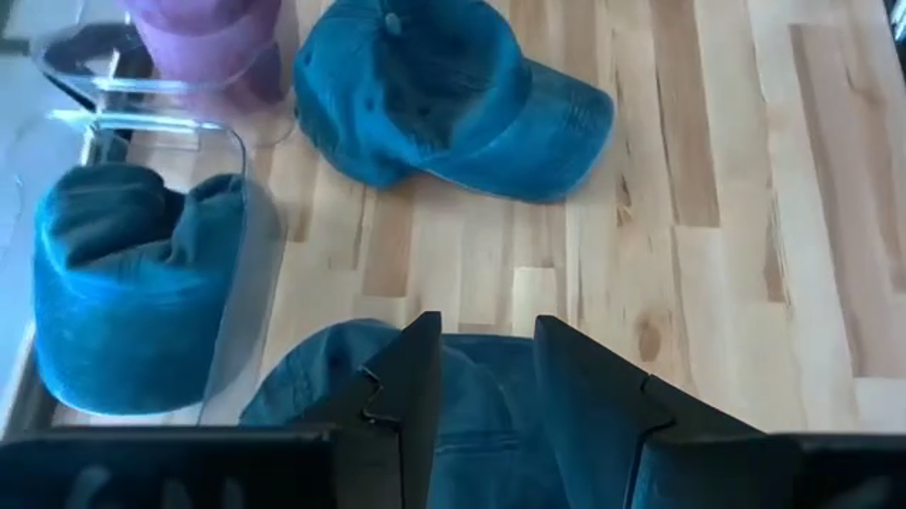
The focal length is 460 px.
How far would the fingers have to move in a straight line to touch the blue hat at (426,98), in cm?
around 29.4 centimetres

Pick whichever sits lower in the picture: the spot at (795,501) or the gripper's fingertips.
the spot at (795,501)

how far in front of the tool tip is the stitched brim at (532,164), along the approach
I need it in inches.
around 11.3 inches

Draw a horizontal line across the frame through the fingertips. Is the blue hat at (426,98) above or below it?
above

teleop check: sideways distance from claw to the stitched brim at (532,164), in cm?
5.2 centimetres to the right

